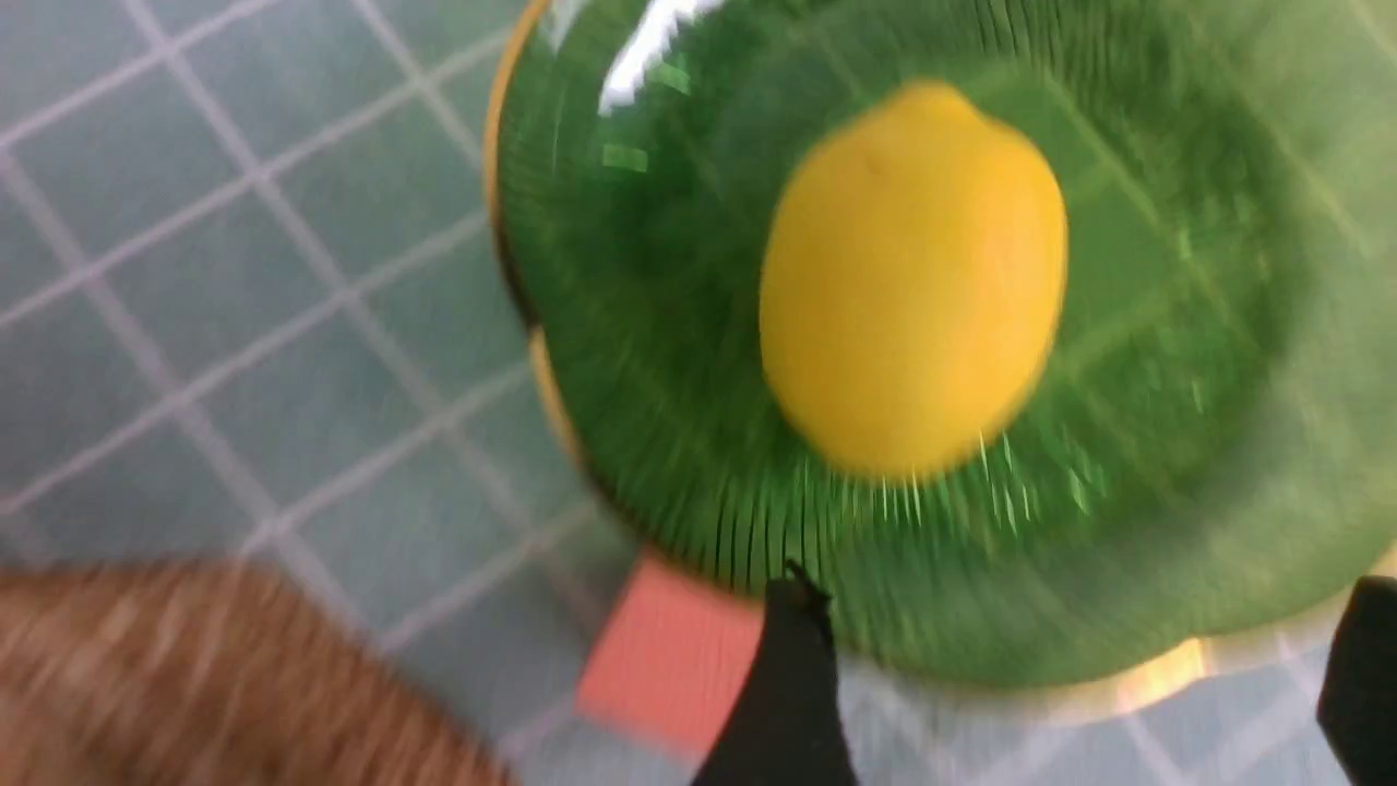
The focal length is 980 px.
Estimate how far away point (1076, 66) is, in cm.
28.5
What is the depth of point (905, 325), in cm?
19.6
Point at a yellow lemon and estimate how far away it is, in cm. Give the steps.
Location: (914, 269)
Edges: (767, 249), (1058, 313)
Span in the image = √((1058 − 767)² + (313 − 249)²) = 298 px
Real span ≈ 6.2 cm
Distance from the camera = focal length × real span / span in the image = 980 × 6.2 / 298 = 20.4 cm
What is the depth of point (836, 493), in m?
0.258
